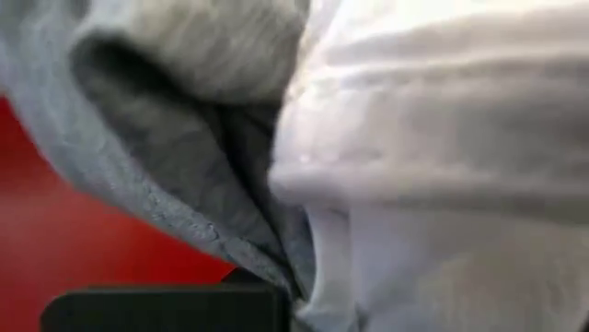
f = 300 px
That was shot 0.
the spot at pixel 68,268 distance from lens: 0.223 m
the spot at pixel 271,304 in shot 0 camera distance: 0.035 m
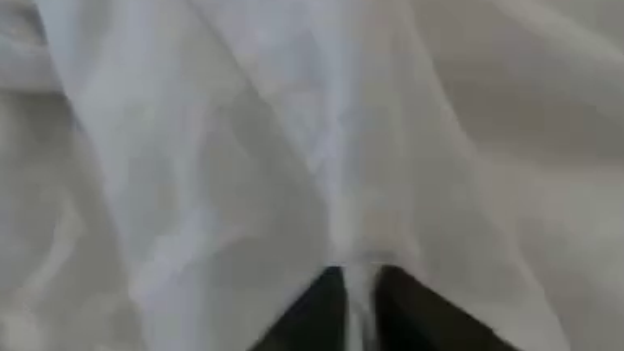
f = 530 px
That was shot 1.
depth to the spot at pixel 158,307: 0.145 m
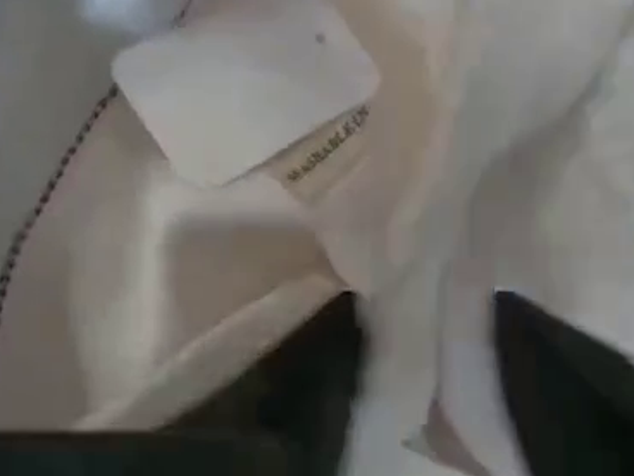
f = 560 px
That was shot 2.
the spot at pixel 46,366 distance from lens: 0.152 m
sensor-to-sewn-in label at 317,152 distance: 0.148 m
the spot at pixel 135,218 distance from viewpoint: 0.164 m
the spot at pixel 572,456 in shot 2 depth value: 0.071 m
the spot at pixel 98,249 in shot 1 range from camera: 0.153 m
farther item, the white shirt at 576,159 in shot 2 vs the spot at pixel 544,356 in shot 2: The white shirt at 576,159 in shot 2
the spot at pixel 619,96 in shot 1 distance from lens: 0.162 m
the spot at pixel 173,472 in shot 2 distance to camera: 0.037 m
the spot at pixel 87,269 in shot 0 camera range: 0.227 m
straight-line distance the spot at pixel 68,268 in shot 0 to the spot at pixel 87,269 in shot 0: 0.013 m
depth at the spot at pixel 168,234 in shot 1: 0.148 m
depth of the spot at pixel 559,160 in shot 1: 0.163 m
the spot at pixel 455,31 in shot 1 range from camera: 0.165 m
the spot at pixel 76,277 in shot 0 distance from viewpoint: 0.222 m
